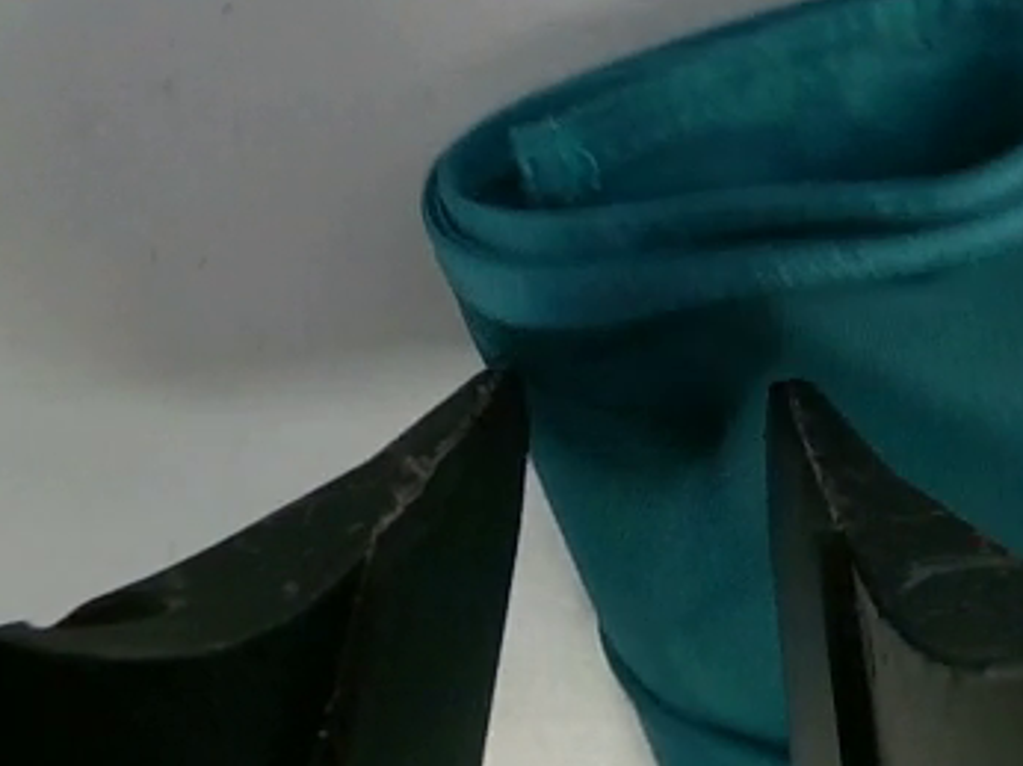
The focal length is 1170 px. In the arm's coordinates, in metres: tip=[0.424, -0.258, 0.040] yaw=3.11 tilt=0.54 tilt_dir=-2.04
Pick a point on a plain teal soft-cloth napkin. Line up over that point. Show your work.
Plain teal soft-cloth napkin: at (861, 190)
Where the gripper would land: (628, 371)
Gap right in the image ≈ 0.031 m
Gap up in the image ≈ 0.024 m
Image right, in the arm's axes = (cos(yaw), sin(yaw)) = (cos(3.11), sin(3.11)) = (-1.000, 0.032)
Image up, in the arm's axes = (-sin(yaw), cos(yaw)) = (-0.032, -1.000)
Move = gap right * image right + gap up * image up = 0.031 * (-1.000, 0.032) + 0.024 * (-0.032, -1.000) = (-0.032, -0.023) m
Goal = tip + move = (0.424, -0.258) + (-0.032, -0.023) = (0.392, -0.281) m
Distance to move = sqrt((-0.032)^2 + (-0.023)^2) = 0.039 m
Lined up before the move (within 0.02 m)? 0.039 >= 0.02, so no
